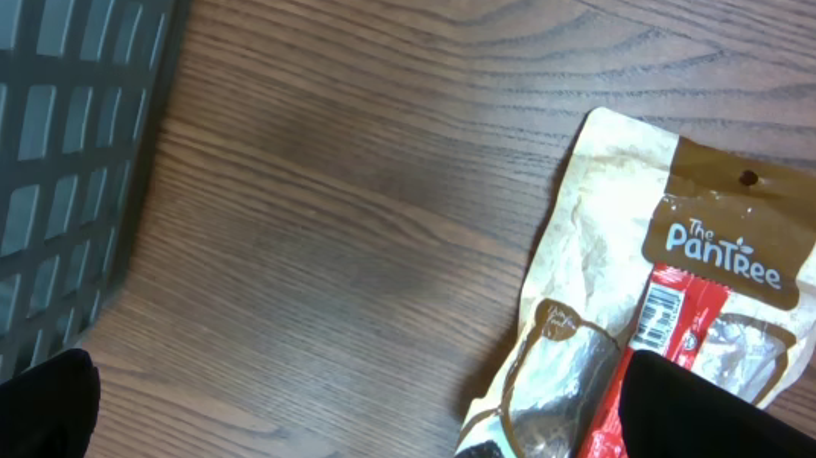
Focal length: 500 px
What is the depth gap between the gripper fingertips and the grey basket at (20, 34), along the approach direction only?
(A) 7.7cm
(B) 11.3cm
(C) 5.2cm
A
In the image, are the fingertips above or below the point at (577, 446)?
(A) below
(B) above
B
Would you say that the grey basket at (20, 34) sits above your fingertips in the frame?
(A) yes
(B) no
A
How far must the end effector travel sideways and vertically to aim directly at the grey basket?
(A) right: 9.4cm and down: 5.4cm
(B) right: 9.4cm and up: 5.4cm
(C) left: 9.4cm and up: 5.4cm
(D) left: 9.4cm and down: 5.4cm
C
